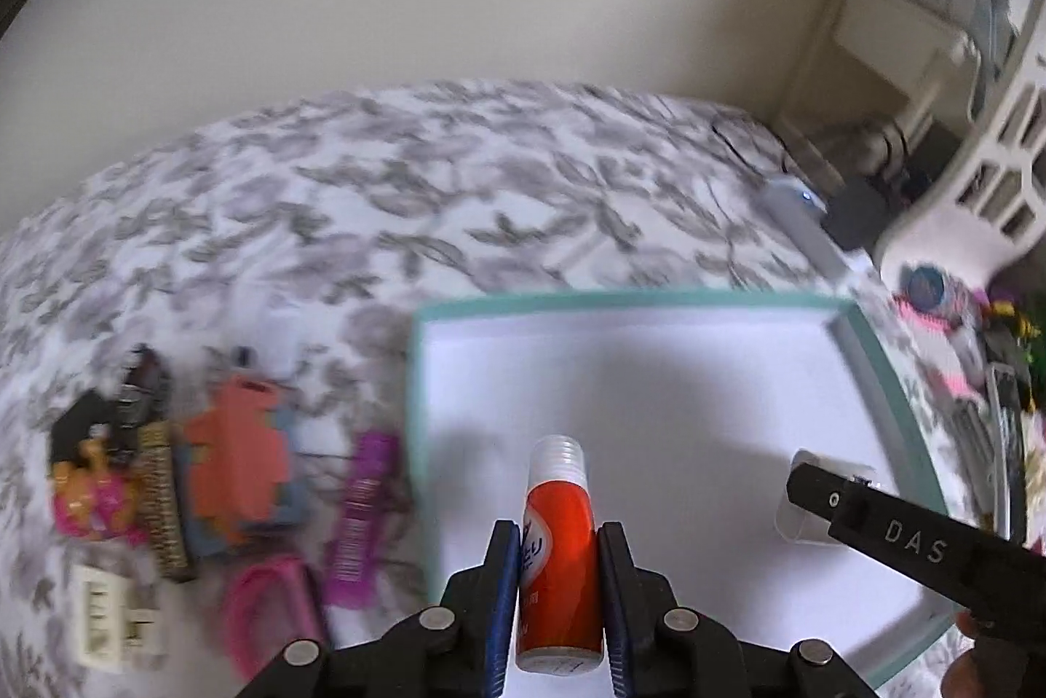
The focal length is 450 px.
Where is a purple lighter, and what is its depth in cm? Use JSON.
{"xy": [352, 549], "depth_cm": 16.5}
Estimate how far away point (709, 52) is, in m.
0.401
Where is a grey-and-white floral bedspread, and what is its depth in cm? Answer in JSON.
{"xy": [376, 204], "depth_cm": 26.6}
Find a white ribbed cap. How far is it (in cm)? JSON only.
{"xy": [558, 460], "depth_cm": 13.1}
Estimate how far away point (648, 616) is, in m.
0.078
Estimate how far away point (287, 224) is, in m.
0.249
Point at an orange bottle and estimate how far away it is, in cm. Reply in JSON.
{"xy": [558, 634], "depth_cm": 8.6}
